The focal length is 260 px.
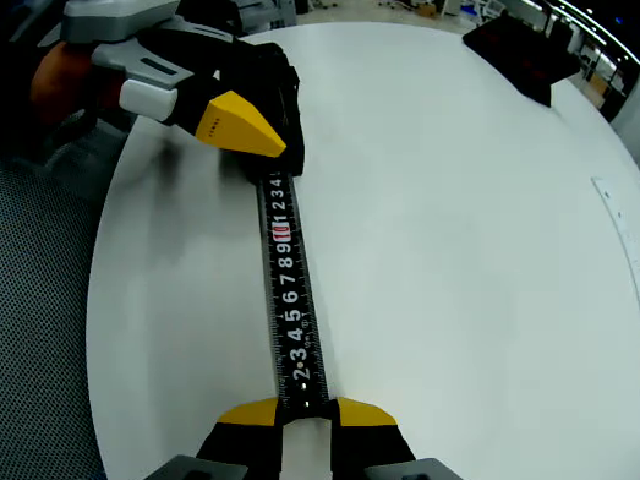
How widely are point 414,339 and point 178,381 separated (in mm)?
139

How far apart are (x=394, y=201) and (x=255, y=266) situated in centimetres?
9.9

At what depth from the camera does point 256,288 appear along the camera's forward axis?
144 millimetres

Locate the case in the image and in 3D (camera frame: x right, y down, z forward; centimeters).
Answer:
(282, 105), at (-2.1, -8.0, 13.7)

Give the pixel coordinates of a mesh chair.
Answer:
(25, 364)

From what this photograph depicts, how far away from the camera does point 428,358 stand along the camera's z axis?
0.401 feet

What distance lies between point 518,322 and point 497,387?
1.76 inches

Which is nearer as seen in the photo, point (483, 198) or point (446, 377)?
point (446, 377)

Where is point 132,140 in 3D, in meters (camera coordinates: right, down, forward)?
(-0.218, -0.127, 0.233)

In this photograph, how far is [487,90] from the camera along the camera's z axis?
10.04 inches

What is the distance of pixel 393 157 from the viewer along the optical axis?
186mm

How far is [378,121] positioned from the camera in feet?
0.678

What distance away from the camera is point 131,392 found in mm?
113

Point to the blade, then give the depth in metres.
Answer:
(290, 307), 0.116 metres

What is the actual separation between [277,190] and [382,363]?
0.114m

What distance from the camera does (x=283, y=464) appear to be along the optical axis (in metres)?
0.097

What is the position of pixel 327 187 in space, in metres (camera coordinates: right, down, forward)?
(0.005, -0.035, 0.174)

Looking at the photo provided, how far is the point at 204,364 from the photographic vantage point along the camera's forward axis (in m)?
0.124

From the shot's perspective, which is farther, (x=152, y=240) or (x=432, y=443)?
(x=152, y=240)

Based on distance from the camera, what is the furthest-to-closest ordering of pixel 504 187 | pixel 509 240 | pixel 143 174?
pixel 143 174 > pixel 504 187 > pixel 509 240
